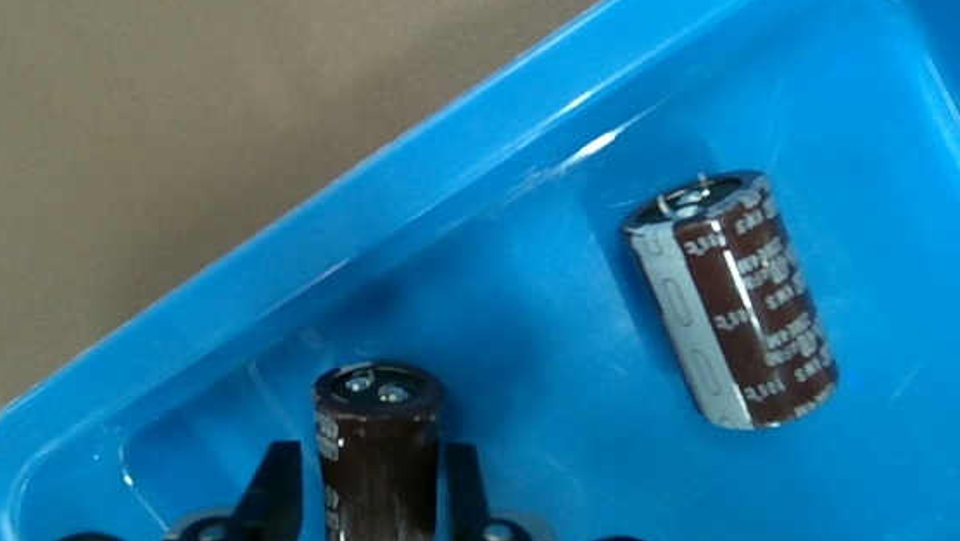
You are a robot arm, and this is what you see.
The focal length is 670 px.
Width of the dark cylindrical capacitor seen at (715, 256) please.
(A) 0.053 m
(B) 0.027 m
(B)
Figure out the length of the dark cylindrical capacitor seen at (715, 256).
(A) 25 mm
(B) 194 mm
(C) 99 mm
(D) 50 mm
(D)
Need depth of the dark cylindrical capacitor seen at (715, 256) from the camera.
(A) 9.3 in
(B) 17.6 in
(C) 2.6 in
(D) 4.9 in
(D)
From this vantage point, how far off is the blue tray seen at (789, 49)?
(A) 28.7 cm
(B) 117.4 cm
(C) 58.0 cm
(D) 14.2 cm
(D)
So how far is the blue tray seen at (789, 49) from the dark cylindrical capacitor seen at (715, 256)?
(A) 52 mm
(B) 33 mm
(A)
